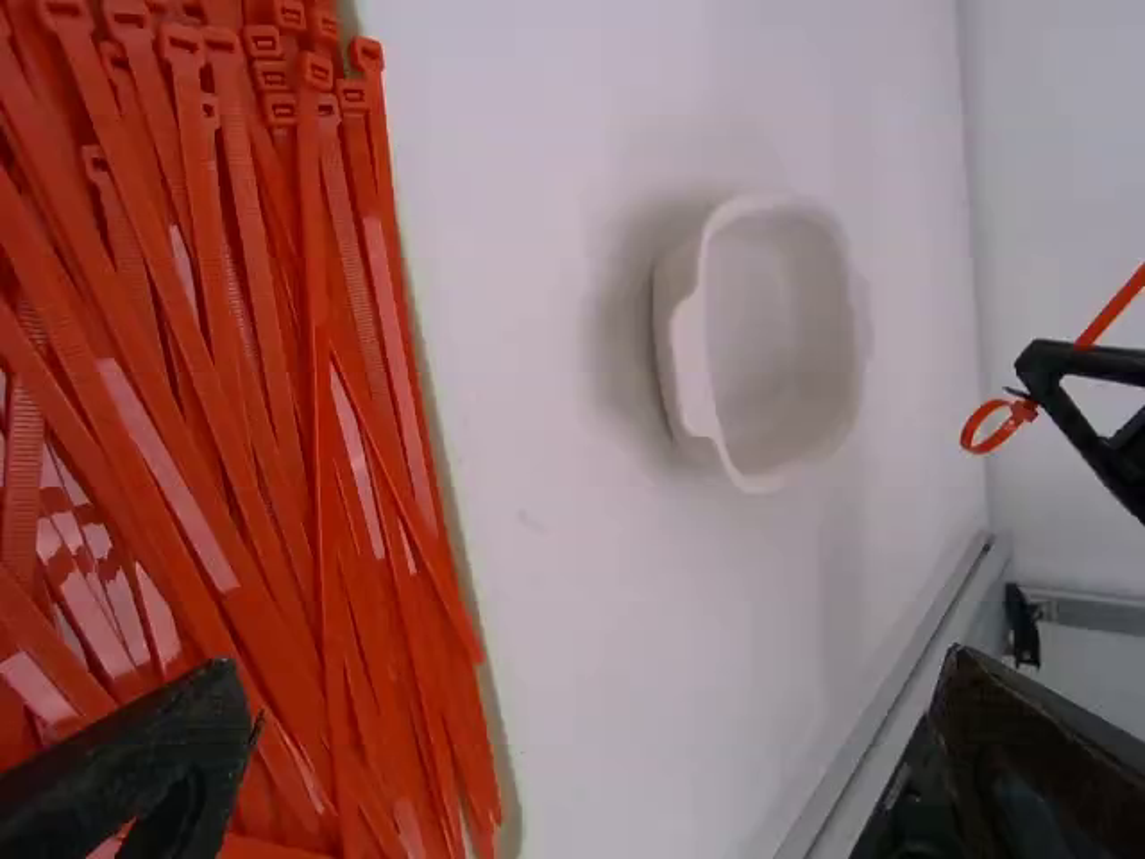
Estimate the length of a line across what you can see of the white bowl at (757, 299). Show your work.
Real span ≈ 14.6 cm
Edge pixels: (751, 198), (773, 489)
Span in the image = √((773 − 751)² + (489 − 198)²) = 292 px
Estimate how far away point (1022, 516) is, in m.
0.907
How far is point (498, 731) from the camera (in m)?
0.265
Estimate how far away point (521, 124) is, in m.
0.275
